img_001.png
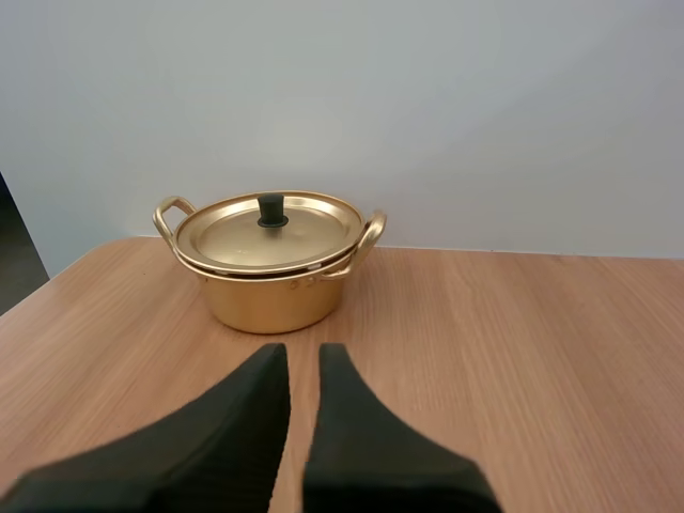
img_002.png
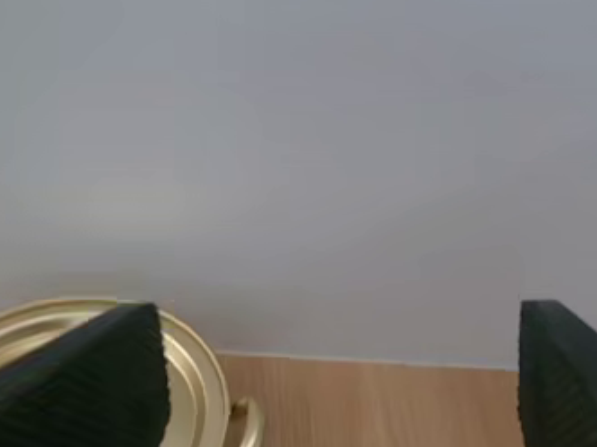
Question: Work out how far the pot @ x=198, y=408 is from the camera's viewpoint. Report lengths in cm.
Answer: 40.5

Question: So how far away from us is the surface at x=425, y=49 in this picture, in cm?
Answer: 36.6

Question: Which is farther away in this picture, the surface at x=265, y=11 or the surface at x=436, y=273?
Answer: surface at x=436, y=273

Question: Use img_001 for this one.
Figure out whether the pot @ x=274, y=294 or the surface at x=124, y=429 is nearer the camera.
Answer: surface at x=124, y=429

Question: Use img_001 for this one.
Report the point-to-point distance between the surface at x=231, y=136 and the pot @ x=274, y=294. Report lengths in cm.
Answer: 21.3

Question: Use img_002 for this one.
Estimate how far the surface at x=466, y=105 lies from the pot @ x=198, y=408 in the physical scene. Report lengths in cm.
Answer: 22.3

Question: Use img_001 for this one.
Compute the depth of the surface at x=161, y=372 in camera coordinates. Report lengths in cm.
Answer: 32.1

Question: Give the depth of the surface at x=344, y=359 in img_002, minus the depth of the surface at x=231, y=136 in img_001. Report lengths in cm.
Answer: 7.8

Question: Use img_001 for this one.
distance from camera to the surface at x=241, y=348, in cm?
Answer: 34.5

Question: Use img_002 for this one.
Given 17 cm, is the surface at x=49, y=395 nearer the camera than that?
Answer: Yes

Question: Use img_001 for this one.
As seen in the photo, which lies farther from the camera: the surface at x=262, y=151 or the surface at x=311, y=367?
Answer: surface at x=262, y=151

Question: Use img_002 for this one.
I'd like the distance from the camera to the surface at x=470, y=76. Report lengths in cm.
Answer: 37.5

